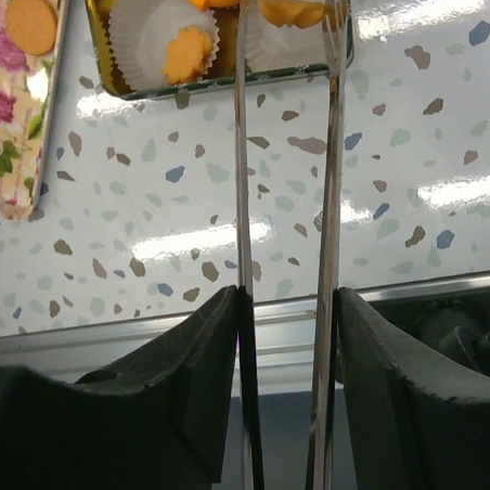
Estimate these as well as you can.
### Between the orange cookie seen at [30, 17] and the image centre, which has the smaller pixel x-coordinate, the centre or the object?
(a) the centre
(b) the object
(b) the object

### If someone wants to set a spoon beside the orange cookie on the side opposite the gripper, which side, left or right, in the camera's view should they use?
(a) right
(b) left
(b) left

